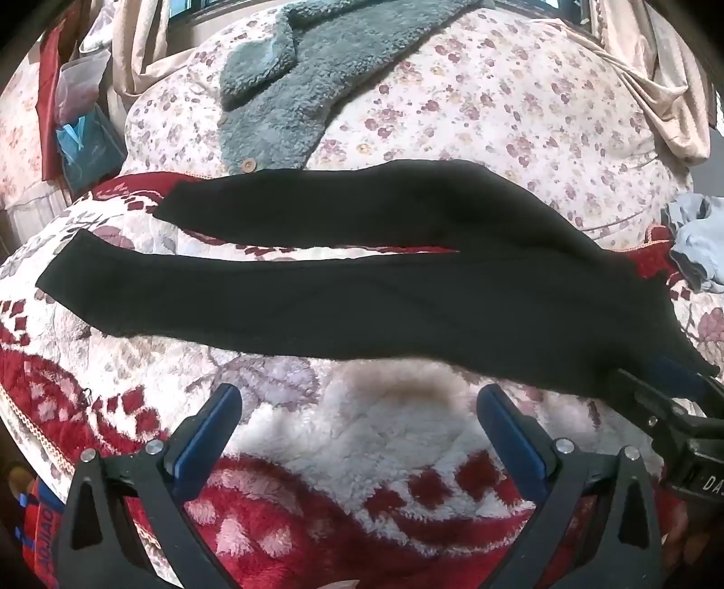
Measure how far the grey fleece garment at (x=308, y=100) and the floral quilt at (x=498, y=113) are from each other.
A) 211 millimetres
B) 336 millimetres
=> B
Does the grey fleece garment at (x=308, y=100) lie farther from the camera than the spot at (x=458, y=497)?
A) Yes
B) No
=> A
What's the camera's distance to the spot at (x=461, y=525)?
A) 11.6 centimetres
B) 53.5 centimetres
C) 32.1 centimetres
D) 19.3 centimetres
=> A
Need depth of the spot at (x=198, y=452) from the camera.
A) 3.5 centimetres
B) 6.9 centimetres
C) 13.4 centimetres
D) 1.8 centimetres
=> B
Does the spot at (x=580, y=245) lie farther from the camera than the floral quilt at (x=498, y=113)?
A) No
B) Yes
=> A
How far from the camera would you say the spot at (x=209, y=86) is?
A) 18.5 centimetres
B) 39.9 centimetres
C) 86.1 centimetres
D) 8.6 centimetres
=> B
